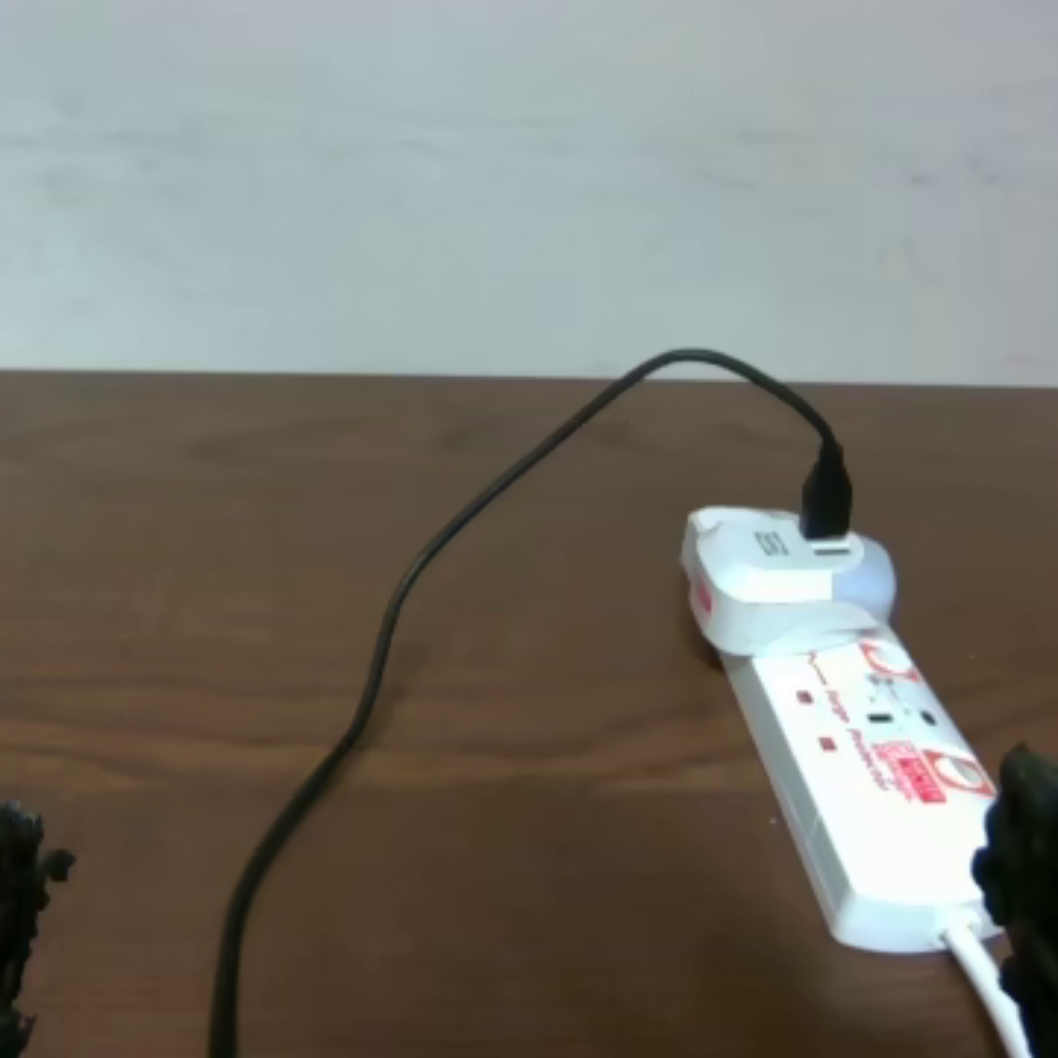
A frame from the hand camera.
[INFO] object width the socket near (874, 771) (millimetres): 64
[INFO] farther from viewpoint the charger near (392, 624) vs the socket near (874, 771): charger
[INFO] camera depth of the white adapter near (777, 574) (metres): 0.339
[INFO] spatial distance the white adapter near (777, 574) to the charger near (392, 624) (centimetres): 15.0
